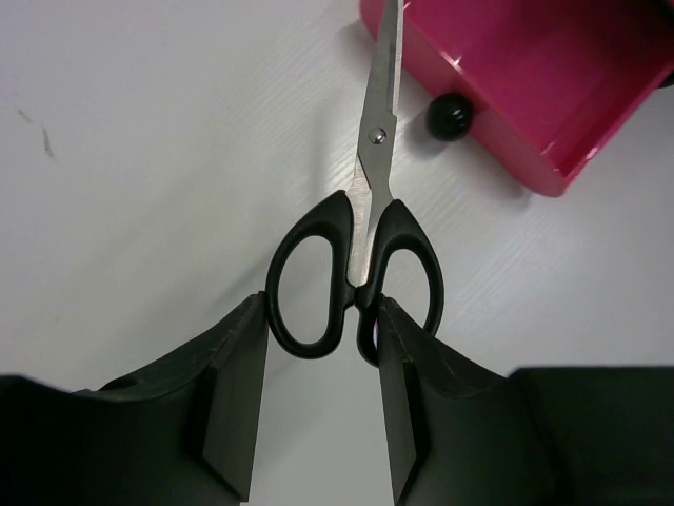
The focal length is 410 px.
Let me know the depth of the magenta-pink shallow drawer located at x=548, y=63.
around 292mm

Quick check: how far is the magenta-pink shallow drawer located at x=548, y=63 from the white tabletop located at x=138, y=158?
around 289mm

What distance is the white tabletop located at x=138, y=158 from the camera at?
around 262mm

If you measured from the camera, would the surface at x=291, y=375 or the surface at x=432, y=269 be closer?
the surface at x=432, y=269

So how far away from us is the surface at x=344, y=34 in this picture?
around 277mm

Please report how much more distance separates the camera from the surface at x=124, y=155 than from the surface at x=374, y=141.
around 102mm

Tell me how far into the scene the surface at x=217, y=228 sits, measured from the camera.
around 269mm

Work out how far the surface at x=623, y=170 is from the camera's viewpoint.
around 308mm

